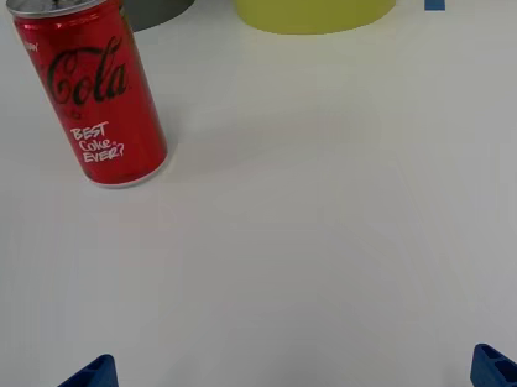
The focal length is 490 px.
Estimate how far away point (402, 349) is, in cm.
19.4
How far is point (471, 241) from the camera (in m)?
0.233
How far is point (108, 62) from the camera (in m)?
0.233
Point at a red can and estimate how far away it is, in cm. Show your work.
Location: (83, 47)
Endpoints: (49, 97), (140, 61)
Size in pixels = √((140 - 49)² + (97 - 61)²) = 98 px
Real size ≈ 4.8 cm
Depth = focal length × real size / size in pixels = 490 × 4.8 / 98 = 24.0 cm
